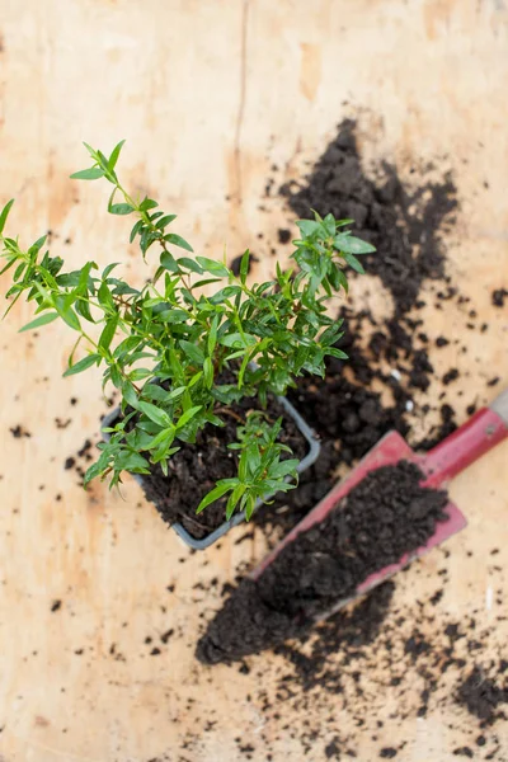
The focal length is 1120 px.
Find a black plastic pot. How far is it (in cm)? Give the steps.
Pixel: (239, 514)
Edges: (142, 484), (320, 446)
Apparent size = sqrt((320 - 142)**2 + (484 - 446)**2) = 182 px
Physical size ~ 9.8 cm
Depth = focal length * physical size / apparent size = 1120 * 9.8 / 182 = 60.3 cm
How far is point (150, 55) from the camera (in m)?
0.69
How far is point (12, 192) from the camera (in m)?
0.68
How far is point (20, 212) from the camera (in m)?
0.68
